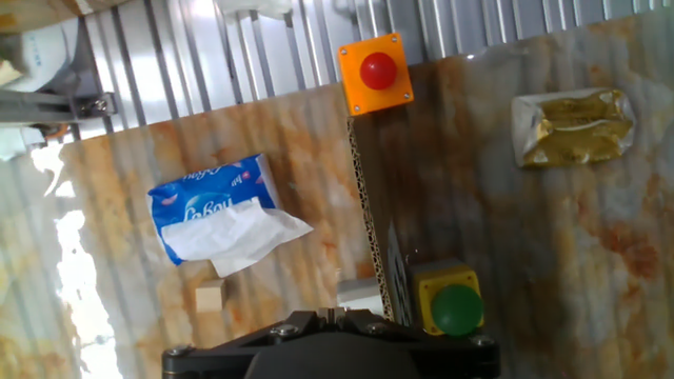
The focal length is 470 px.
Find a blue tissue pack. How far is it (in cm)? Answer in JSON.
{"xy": [214, 188], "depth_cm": 55.3}
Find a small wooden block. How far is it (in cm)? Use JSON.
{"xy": [209, 296], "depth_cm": 58.0}
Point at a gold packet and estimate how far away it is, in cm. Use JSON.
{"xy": [572, 125], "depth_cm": 58.7}
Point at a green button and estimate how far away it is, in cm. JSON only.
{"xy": [457, 306], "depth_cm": 54.7}
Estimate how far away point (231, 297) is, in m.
0.615
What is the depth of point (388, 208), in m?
0.552
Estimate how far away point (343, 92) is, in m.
0.595
